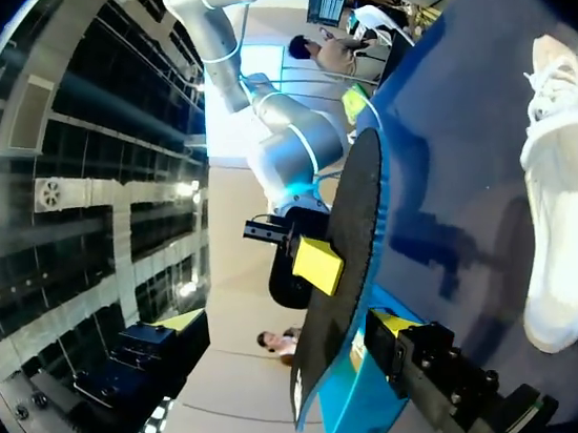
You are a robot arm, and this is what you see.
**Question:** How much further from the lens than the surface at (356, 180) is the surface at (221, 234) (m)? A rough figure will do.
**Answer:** It's 2.3 m deeper.

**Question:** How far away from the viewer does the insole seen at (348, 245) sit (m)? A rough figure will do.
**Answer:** 0.1 m or so.

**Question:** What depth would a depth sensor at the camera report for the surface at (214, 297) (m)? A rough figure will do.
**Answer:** 2.6 m.

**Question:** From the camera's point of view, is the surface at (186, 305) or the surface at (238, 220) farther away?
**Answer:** My answer is the surface at (186, 305).

